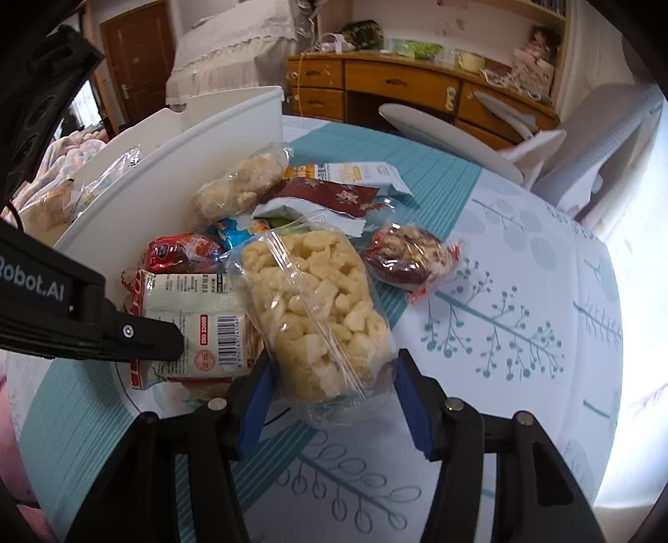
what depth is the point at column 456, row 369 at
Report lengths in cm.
Estimated at 13.3 cm.

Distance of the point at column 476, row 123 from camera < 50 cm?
no

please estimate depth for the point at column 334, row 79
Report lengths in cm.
The point at column 334, row 79 sits about 84.5 cm away.

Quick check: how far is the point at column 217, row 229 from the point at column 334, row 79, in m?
About 1.106 m apart.

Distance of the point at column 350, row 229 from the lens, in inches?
Close to 6.0 in.

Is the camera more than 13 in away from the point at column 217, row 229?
no

